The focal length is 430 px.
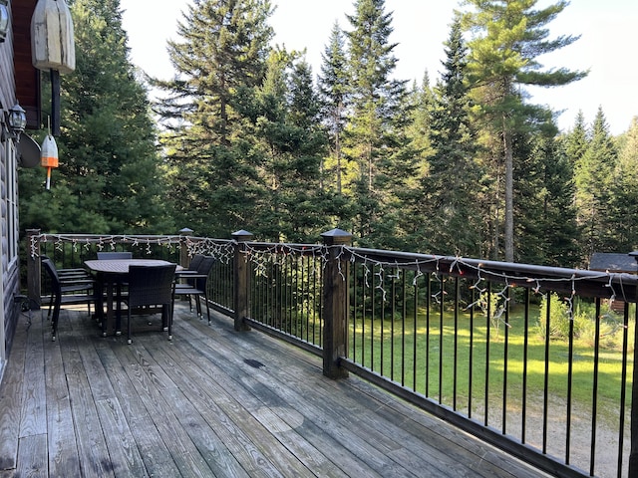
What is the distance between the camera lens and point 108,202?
11.0 m

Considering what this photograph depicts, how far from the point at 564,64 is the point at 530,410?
12.1 meters

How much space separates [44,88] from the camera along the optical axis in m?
10.3

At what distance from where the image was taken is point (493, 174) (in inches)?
727

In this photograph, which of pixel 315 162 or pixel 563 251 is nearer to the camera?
pixel 315 162

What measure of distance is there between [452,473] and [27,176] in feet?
34.5

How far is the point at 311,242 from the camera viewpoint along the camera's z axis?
13.0 m

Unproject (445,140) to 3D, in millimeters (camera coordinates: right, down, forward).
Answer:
(5053, -3934, 17188)

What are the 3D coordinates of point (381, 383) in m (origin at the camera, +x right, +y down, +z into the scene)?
(0.39, 0.91, 2.70)

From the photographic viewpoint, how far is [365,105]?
1574 cm

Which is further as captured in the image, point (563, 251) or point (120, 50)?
point (563, 251)

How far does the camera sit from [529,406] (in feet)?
24.6

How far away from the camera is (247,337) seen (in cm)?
444

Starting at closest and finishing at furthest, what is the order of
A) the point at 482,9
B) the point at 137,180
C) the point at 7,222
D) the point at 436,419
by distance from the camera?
the point at 436,419 → the point at 7,222 → the point at 137,180 → the point at 482,9

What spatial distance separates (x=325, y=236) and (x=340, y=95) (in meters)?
14.3

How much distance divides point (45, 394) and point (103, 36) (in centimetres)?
1386

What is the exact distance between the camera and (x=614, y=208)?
72.8 feet

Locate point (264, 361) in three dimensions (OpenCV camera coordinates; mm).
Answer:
(-453, 1026, 3576)

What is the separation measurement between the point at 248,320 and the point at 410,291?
1034 cm

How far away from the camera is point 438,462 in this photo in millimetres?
2012

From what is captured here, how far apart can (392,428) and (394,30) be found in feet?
53.7

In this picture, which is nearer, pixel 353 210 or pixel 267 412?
pixel 267 412

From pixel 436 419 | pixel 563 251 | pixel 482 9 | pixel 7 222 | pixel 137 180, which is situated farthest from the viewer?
pixel 563 251
